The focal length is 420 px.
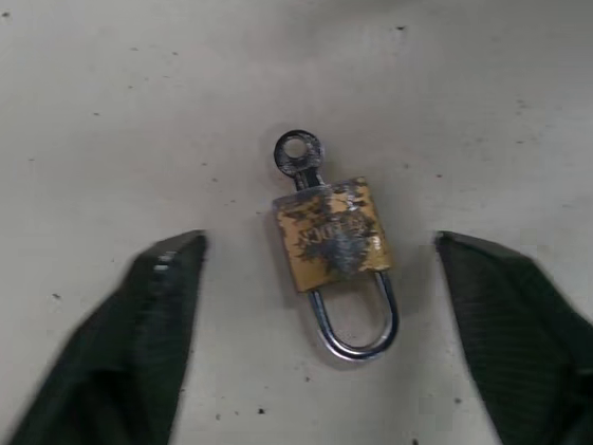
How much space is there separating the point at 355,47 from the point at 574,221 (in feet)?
0.236

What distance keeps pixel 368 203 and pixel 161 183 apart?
2.08 inches

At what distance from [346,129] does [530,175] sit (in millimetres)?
49

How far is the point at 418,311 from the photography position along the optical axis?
102 mm

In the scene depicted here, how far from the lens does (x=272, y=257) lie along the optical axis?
104mm

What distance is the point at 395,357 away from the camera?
0.100m

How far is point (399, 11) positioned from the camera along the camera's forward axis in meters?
0.113

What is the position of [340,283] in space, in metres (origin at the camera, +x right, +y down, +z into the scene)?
(0.011, 0.015, 0.101)

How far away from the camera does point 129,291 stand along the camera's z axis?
75 mm

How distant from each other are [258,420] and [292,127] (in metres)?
0.072

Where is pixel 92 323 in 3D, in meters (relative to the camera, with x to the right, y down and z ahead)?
(-0.034, 0.017, 0.069)

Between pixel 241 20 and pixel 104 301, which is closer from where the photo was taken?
pixel 104 301

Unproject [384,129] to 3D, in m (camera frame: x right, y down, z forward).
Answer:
(0.023, -0.024, 0.109)

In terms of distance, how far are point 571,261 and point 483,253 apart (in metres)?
0.034

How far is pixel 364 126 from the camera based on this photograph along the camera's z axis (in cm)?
10.9

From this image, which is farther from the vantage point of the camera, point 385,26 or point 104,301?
point 385,26

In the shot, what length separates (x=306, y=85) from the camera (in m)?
0.110

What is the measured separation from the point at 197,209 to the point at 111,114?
36 mm

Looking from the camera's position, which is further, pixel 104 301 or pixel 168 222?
pixel 168 222

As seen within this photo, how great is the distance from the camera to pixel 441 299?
102 mm

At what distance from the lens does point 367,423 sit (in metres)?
0.098
